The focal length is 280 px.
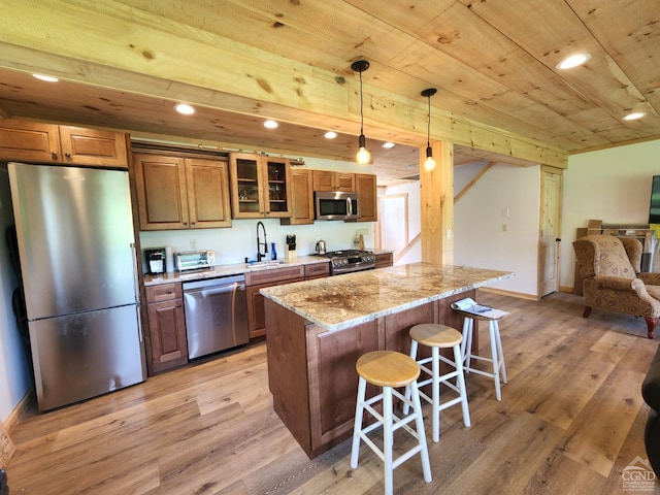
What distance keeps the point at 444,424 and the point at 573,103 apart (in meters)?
3.25

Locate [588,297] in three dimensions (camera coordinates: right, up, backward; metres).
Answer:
(3.30, -0.64, -3.56)

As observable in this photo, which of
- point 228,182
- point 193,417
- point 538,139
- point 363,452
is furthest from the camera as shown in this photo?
point 538,139

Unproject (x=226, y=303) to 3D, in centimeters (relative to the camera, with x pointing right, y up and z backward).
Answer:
(-108, -59, -292)

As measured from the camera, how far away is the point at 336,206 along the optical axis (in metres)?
4.08

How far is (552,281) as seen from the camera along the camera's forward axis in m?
4.84

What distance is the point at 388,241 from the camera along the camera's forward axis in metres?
7.70

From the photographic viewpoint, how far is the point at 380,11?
1.46 meters

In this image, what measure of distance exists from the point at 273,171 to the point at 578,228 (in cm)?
511

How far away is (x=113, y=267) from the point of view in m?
2.28

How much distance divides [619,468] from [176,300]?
332 centimetres

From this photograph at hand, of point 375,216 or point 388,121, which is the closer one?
point 388,121

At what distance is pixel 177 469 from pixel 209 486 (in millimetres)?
256

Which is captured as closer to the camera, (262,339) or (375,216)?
(262,339)

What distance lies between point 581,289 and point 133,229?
629cm

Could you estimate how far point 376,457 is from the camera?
1.64 meters

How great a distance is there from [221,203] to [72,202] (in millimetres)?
1323

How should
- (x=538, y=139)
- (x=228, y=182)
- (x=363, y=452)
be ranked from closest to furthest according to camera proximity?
(x=363, y=452) < (x=228, y=182) < (x=538, y=139)

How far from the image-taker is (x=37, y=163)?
206 centimetres

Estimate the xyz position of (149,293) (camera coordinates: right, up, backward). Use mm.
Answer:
(-1652, -419, -2547)

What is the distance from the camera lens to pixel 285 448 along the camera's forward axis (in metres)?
1.73

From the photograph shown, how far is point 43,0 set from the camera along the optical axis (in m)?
1.27

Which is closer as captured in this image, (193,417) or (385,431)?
(385,431)
